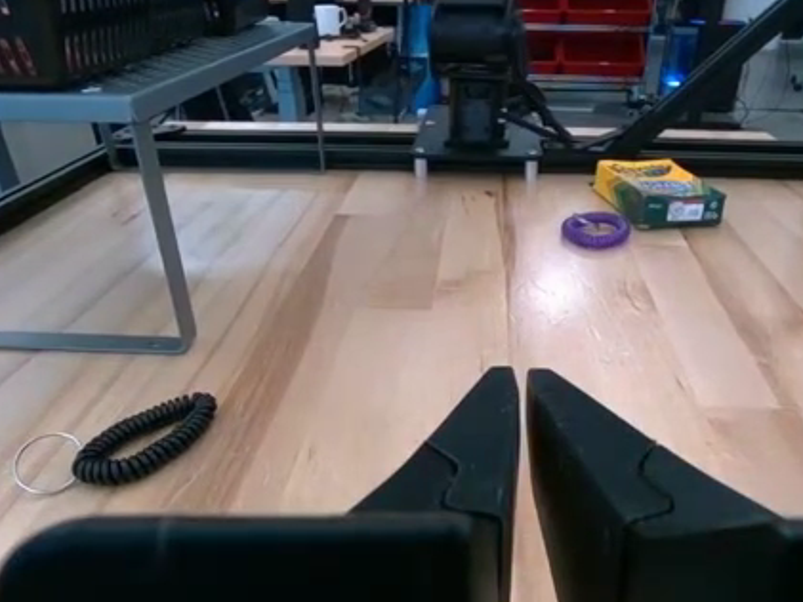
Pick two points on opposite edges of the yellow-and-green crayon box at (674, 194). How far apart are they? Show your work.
Physical size ≈ 10.5 cm
Endpoints: (597, 194), (723, 194)
Size in pixels = 723 - 597 = 126 px
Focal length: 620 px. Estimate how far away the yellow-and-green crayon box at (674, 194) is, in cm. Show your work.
Depth = focal length · physical size / size in pixels = 620 · 10.5 / 126 = 51.7 cm
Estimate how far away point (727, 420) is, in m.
0.29
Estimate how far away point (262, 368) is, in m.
0.32
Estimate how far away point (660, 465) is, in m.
0.07
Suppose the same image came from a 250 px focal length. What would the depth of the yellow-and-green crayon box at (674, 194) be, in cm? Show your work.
Depth = focal length · physical size / size in pixels = 250 · 10.5 / 126 = 20.8 cm
